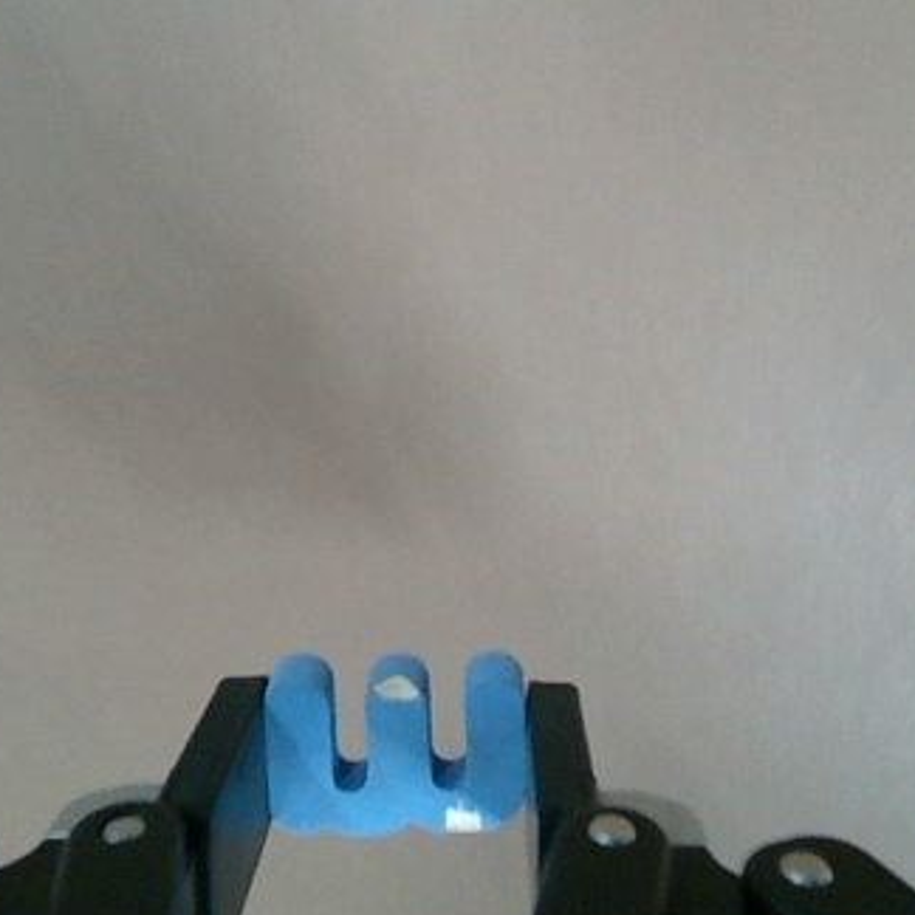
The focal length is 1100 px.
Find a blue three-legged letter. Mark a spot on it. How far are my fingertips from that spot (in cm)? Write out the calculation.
Where the fingertips would meet: at (394, 784), depth: about 16.4 cm
Blue three-legged letter: at (396, 769), depth: about 15.0 cm
Ahead = object depth - fingertip depth = 15.0 - 16.4 = -1.4 cm
Right of the fingertips: about 0.1 cm
Down from the fingertips: about -0.7 cm
Straight-line distance = sqrt(ahead^2 + right^2 + down^2) = sqrt((-1.4)^2 + 0.1^2 + (-0.7)^2) = 1.6 cm
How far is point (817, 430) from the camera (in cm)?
22.9
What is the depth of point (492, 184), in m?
0.22
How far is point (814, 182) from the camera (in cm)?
22.1
